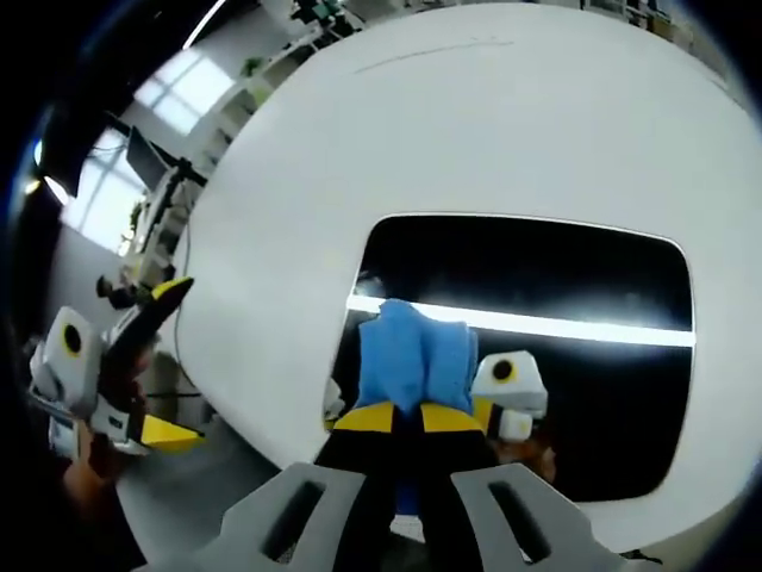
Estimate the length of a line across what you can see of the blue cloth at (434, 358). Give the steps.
True size ≈ 5.4 cm
Edges: (361, 355), (475, 360)
Size in the image = √((475 - 361)² + (360 - 355)²) = 114 px
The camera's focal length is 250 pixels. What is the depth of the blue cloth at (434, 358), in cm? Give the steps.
Distance = focal length · true size / size in the image = 250 · 5.4 / 114 = 11.8 cm
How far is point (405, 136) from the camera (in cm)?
20.8
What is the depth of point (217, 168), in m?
0.51
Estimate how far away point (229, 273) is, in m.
0.27
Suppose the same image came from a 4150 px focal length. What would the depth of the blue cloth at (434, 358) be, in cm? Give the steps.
Distance = focal length · true size / size in the image = 4150 · 5.4 / 114 = 196.6 cm
